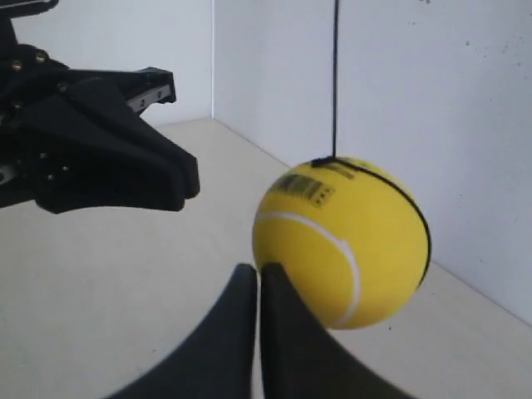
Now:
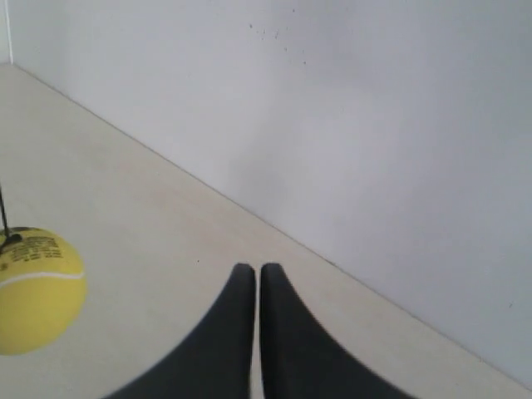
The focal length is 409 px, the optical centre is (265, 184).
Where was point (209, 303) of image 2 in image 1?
[403, 371]
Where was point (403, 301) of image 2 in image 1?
out of view
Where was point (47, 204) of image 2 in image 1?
[230, 233]
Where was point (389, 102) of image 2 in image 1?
out of view
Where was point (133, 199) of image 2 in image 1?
hidden
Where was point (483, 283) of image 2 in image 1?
out of view
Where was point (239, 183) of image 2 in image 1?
[439, 225]
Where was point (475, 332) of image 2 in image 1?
out of view
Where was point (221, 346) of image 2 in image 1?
on the gripper
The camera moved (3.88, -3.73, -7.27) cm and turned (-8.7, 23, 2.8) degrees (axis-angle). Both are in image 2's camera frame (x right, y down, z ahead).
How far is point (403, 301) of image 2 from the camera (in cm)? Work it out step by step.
Match in image 1: out of view, so can't triangulate
Estimated depth ≈ 56.5 cm
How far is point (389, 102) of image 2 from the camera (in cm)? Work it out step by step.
Match in image 1: out of view, so can't triangulate
Estimated depth ≈ 47.3 cm
